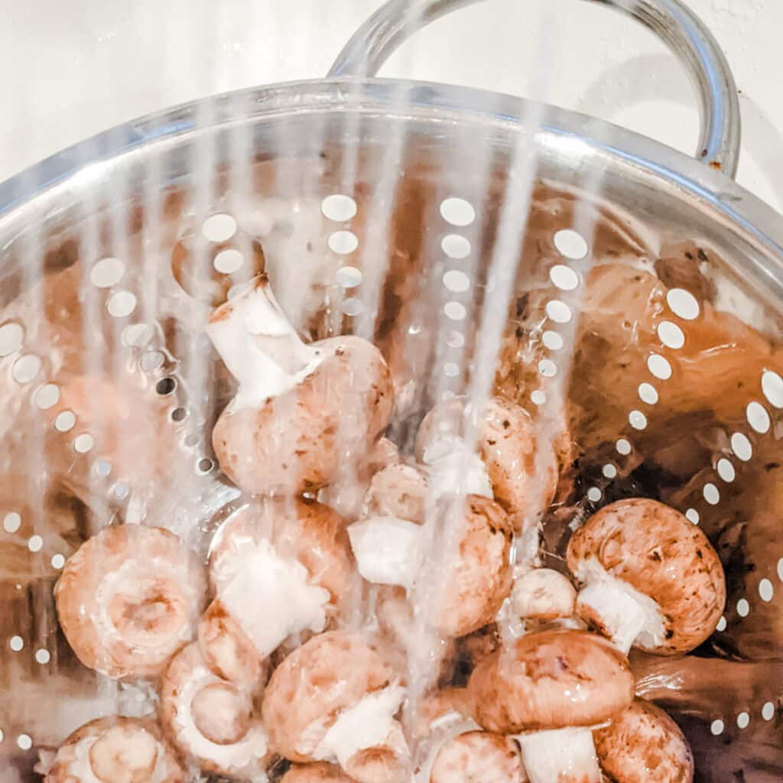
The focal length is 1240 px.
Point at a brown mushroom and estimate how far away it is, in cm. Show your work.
Location: (292, 397)
Opposite edges: (240, 291), (333, 479)
Size in the image = sqrt((333 - 240)**2 + (479 - 291)**2) = 210 px
Actual size ~ 4.8 cm
Depth = focal length * actual size / size in the image = 1240 * 4.8 / 210 = 28.3 cm
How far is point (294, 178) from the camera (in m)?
0.268
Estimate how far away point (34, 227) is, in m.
0.254
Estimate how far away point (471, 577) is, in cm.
27.6
